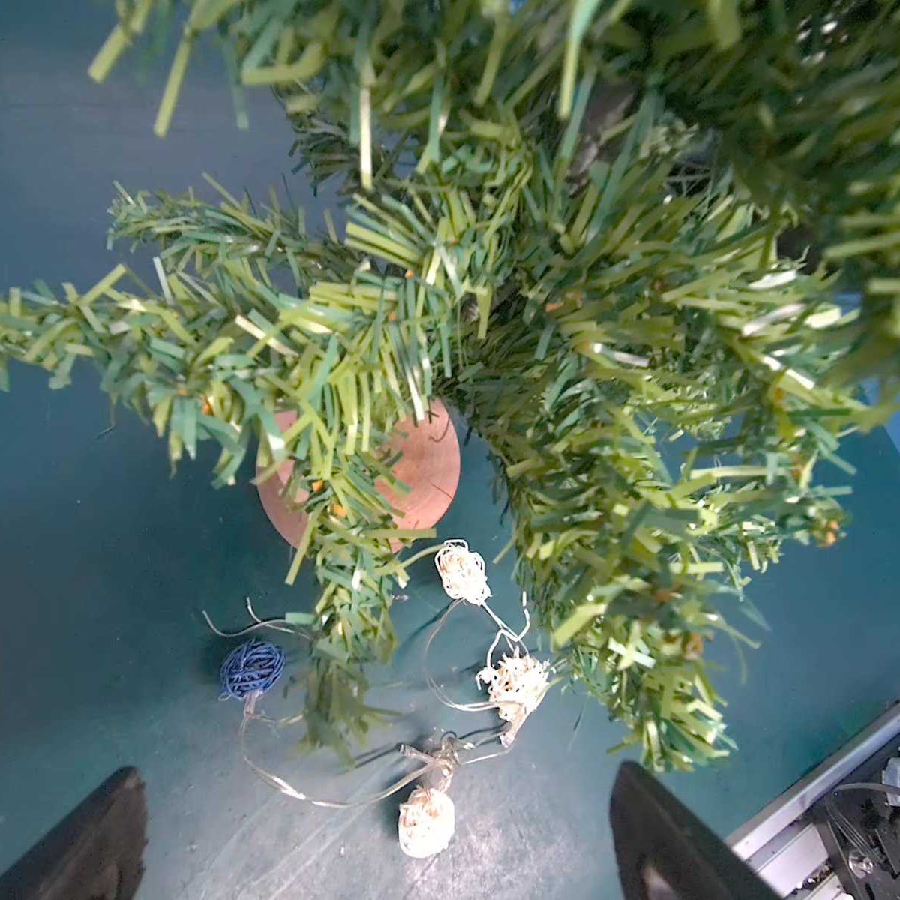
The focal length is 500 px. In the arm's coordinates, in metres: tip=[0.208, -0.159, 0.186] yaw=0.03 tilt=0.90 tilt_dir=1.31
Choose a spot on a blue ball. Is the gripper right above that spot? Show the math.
Blue ball: at (252, 667)
Going straight down, the gripper lands at: (259, 726)
Offset right in the image ≈ -0.007 m
Offset up in the image ≈ 0.024 m
Image right, in the arm's axes = (cos(yaw), sin(yaw)) = (cos(0.03), sin(0.03)) = (1.000, 0.030)
Image up, in the arm's axes = (-sin(yaw), cos(yaw)) = (-0.030, 1.000)
Move = offset right × image right + offset up × image up = -0.007 × (1.000, 0.030) + 0.024 × (-0.030, 1.000) = (-0.008, 0.024) m
Target = tip + move = (0.208, -0.159) + (-0.008, 0.024) = (0.200, -0.135) m
Length of the move = √((-0.008)² + 0.024²) = 0.025 m
Lined up (within 0.02 m)? 0.025 ≥ 0.02, so no
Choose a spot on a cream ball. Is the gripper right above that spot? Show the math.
Cream ball: at (424, 823)
Going straight down, the gripper lands at: (259, 726)
Offset right in the image ≈ 0.081 m
Offset up in the image ≈ -0.042 m
Image right, in the arm's axes = (cos(yaw), sin(yaw)) = (cos(0.03), sin(0.03)) = (1.000, 0.030)
Image up, in the arm's axes = (-sin(yaw), cos(yaw)) = (-0.030, 1.000)
Move = offset right × image right + offset up × image up = 0.081 × (1.000, 0.030) + (-0.042) × (-0.030, 1.000) = (0.082, -0.040) m
Target = tip + move = (0.208, -0.159) + (0.082, -0.040) = (0.290, -0.199) m
Length of the move = √(0.082² + (-0.040)²) = 0.091 m
Lined up (within 0.02 m)? 0.091 ≥ 0.02, so no
